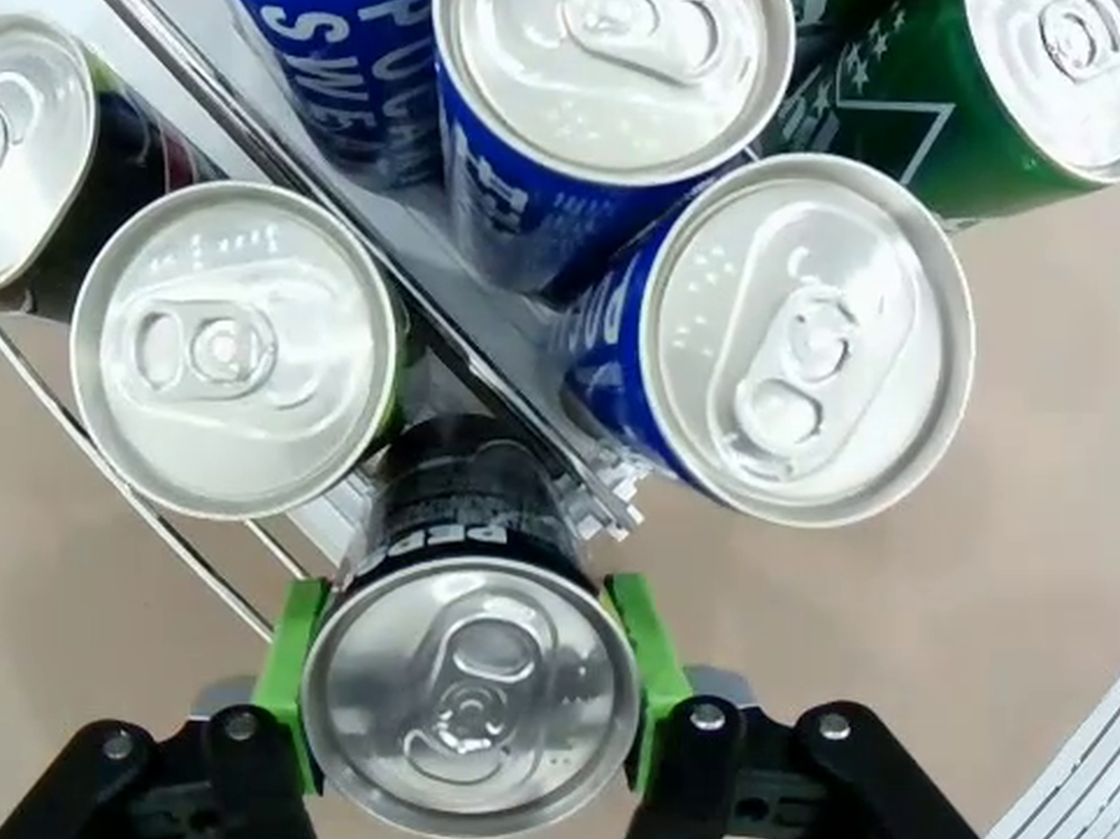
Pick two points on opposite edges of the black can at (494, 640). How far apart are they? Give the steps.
True size ≈ 4.4 cm
Edges: (340, 583), (637, 693)
Apparent size = sqrt((637 - 340)^2 + (693 - 583)^2) = 317 px
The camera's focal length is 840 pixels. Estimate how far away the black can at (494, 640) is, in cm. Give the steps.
Depth = focal length * true size / apparent size = 840 * 4.4 / 317 = 11.7 cm
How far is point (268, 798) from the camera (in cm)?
8.8
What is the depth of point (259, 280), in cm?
12.7
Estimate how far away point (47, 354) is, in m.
0.248
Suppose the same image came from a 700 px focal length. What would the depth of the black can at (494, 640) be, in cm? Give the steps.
Depth = focal length * true size / apparent size = 700 * 4.4 / 317 = 9.7 cm
